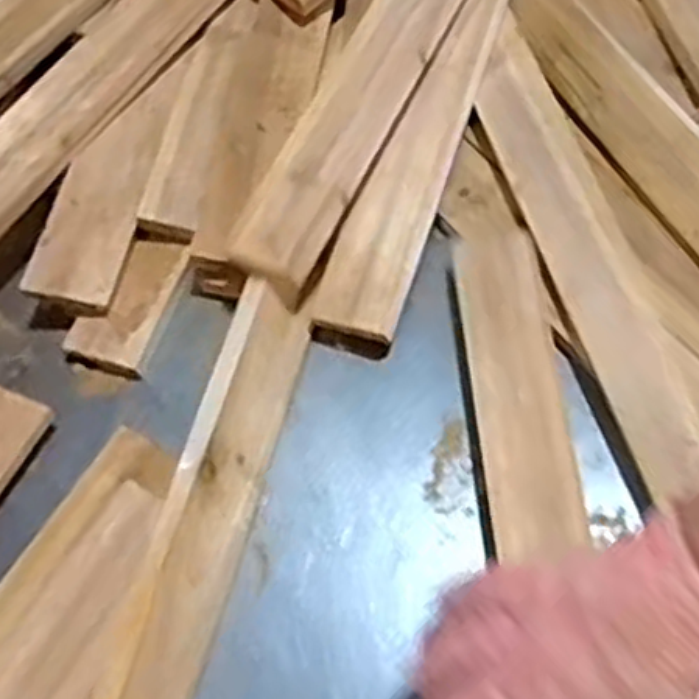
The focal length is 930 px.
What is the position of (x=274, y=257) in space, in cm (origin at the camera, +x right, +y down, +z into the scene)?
(-5.0, -6.4, 64.5)

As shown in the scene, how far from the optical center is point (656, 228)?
67.8cm

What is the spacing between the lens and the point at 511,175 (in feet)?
2.29

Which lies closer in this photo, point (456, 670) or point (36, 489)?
point (456, 670)

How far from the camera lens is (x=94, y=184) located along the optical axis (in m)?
0.74

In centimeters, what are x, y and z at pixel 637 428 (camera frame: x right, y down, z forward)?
(19.1, 5.3, 60.2)

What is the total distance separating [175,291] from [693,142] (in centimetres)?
40.2

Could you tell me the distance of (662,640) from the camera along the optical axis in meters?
0.42

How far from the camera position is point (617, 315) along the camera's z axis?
63.2cm

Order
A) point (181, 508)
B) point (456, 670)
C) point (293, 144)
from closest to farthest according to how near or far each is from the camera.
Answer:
point (456, 670)
point (181, 508)
point (293, 144)

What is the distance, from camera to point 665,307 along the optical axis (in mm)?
644

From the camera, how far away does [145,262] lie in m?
0.73

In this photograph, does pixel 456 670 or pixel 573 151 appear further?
pixel 573 151

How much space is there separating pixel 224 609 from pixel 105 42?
442 mm

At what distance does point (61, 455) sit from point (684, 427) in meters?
0.43

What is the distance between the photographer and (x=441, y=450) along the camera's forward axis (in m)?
0.66

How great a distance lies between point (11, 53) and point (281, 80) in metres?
0.22

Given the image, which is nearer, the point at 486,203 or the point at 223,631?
the point at 223,631

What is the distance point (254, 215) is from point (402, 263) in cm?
11.1

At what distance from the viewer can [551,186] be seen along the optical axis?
2.225 feet

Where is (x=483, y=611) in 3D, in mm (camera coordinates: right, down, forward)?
(71, 135, 491)

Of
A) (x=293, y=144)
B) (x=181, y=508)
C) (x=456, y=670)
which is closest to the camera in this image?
(x=456, y=670)

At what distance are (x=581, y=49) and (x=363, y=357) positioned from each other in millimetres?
304
